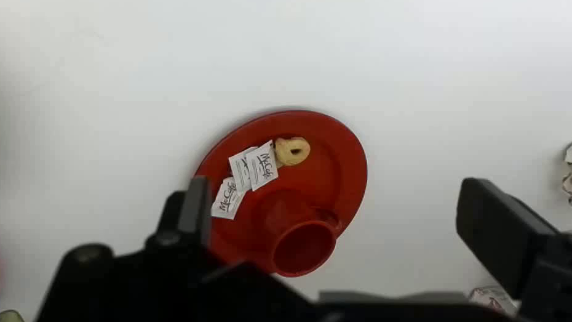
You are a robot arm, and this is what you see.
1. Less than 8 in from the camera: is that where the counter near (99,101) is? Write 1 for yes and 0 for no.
0
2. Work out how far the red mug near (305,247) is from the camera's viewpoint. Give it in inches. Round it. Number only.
24
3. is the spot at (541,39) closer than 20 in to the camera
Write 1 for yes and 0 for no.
0
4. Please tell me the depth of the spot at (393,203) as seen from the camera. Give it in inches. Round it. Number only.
28
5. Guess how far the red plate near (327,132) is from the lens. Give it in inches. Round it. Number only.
23
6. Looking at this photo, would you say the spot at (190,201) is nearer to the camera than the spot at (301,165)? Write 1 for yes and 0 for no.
1
